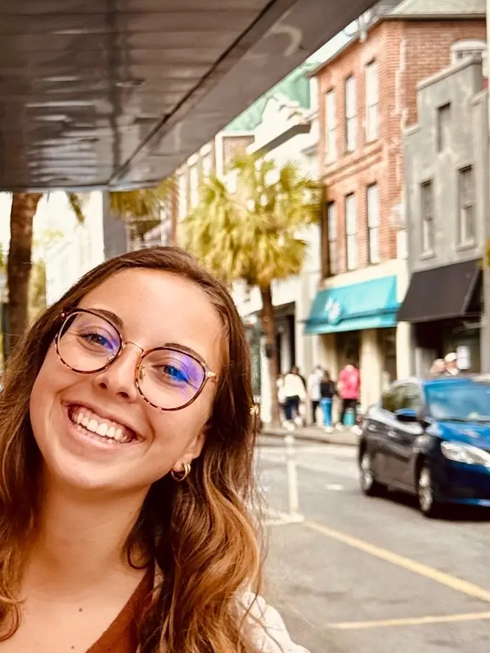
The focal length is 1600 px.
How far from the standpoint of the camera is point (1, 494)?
2640 millimetres

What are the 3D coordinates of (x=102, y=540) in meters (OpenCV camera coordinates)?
(-0.23, 0.34, 2.60)

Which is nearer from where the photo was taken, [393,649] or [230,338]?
[230,338]

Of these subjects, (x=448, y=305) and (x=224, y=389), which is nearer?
(x=224, y=389)

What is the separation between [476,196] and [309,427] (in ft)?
37.1

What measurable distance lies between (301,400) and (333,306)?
3.99m

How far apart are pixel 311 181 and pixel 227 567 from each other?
50.4m

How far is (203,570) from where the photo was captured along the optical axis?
2.62 metres

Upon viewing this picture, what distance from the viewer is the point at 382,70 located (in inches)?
1912

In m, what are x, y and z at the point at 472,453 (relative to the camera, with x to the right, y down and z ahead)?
(2.35, 1.31, 16.57)

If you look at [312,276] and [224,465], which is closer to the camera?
[224,465]

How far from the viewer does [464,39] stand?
48.1 meters

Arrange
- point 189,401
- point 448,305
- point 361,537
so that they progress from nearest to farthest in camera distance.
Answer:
point 189,401 → point 361,537 → point 448,305

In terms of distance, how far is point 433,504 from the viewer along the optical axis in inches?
677

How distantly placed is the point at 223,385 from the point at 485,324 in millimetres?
37340

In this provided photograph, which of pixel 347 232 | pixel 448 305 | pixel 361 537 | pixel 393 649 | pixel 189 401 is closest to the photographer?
pixel 189 401

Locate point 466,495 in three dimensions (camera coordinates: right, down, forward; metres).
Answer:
(2.28, 1.74, 16.57)

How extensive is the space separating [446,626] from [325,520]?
23.0 ft

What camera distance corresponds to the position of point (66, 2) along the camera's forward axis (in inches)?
355

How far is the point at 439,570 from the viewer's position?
13185 millimetres

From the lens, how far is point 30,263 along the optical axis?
75.3 ft

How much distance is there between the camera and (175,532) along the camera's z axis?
2677 millimetres

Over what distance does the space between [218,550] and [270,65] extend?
28.9 ft
